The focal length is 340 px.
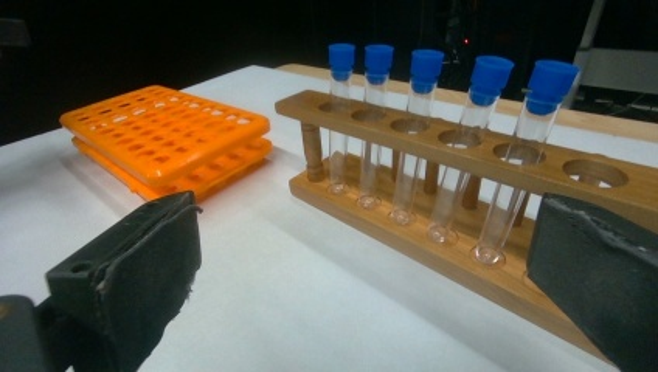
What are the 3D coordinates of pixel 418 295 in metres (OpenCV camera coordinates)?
(0.054, 0.066, 0.201)

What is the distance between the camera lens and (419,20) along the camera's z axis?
145.1 cm

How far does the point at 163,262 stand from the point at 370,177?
182mm

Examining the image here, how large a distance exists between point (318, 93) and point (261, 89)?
32.9cm

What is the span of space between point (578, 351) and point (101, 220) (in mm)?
350

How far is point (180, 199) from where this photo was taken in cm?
8.2

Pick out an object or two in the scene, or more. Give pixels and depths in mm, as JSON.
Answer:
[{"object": "wooden rack", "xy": [474, 157], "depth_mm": 162}]

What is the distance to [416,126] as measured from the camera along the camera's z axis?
19.3cm

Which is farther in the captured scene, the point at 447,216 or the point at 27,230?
the point at 27,230

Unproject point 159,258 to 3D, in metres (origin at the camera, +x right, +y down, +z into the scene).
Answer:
(-0.035, 0.015, 0.069)

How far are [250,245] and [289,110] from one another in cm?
10.3

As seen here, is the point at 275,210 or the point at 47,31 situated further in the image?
the point at 47,31

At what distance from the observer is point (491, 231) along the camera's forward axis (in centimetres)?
18.8

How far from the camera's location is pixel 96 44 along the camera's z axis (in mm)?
969

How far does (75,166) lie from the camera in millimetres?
387

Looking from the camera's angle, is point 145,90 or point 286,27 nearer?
point 145,90

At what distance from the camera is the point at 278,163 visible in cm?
34.7

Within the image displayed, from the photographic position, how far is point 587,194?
134mm
